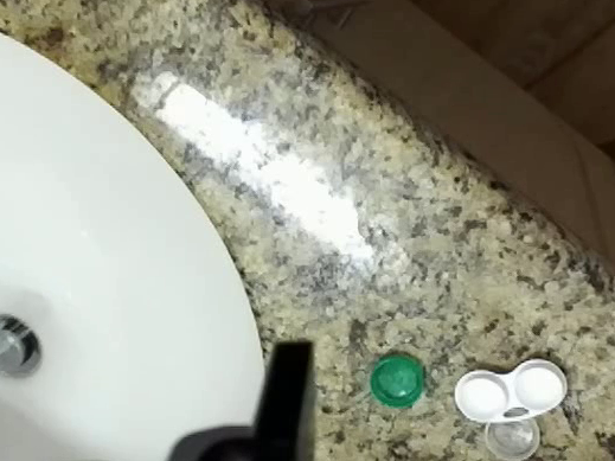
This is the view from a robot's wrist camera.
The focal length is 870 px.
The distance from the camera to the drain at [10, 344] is 22.2 in.
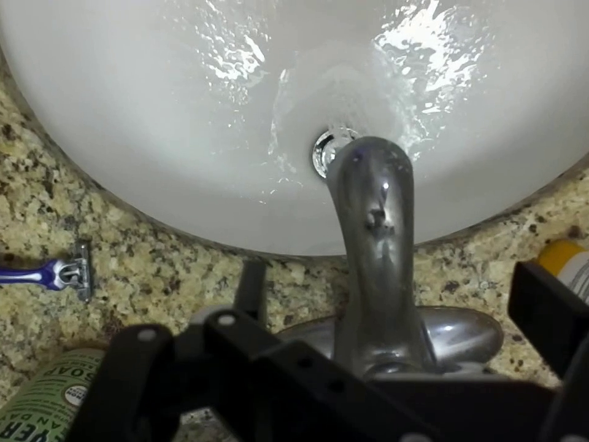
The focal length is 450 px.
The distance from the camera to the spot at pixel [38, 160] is 10.8 in.
